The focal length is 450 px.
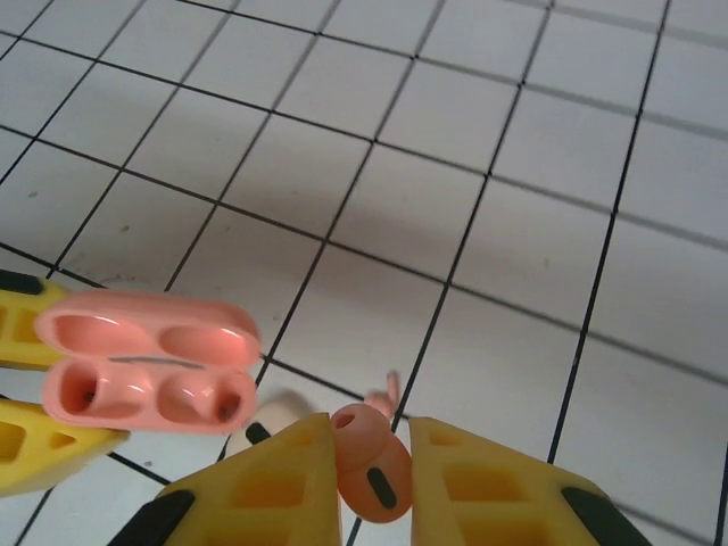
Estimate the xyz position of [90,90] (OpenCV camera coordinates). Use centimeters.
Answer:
(-26.5, -18.1, 43.1)

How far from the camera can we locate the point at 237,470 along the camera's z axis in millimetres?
70

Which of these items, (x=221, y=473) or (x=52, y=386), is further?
(x=52, y=386)

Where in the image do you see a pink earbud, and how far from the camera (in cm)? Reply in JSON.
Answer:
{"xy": [371, 464], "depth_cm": 8.0}

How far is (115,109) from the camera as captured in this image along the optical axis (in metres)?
0.419

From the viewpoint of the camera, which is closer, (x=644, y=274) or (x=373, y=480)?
(x=373, y=480)

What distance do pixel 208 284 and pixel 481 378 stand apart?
21.4 cm

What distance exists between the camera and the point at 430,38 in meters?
0.421

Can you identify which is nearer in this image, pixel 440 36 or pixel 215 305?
pixel 215 305

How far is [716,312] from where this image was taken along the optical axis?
0.310 meters

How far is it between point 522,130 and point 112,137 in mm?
365

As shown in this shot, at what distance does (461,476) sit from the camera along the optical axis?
7.0cm

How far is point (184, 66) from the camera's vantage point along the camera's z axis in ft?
1.418

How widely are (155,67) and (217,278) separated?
0.788 ft

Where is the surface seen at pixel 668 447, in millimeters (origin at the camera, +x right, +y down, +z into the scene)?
(193, 108, 282)

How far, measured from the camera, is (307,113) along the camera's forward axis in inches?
15.73

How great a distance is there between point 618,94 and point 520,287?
0.201 metres

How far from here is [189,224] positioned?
36.8 centimetres
